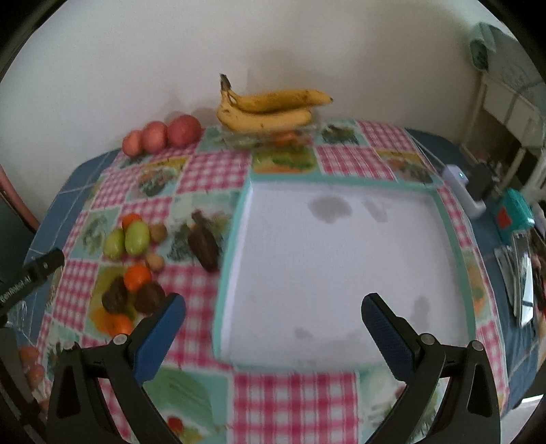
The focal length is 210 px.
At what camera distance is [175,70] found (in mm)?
348

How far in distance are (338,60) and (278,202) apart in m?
0.375

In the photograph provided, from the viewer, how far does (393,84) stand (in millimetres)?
351

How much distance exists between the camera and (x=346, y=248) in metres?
0.246

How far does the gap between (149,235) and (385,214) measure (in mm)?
337

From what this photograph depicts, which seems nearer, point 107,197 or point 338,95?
point 107,197

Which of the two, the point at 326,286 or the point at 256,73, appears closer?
the point at 326,286

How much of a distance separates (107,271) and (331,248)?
337 millimetres

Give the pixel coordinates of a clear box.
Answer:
(273, 138)

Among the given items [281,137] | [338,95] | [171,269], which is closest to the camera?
[171,269]

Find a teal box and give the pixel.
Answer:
(515, 212)

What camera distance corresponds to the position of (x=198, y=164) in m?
0.369

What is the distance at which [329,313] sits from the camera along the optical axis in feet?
0.676

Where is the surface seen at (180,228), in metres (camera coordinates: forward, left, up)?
(0.290, 0.135, 0.009)

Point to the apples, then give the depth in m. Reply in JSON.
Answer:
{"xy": [162, 136], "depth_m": 0.406}

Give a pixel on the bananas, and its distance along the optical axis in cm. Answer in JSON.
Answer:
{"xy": [269, 109], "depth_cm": 34.8}

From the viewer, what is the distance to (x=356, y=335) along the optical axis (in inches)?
7.47

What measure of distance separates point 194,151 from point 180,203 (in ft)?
0.525

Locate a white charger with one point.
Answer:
[460,184]

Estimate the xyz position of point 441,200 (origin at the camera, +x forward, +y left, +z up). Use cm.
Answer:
(23.9, -25.9, 5.2)

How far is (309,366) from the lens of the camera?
0.584ft

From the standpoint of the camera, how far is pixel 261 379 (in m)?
0.175
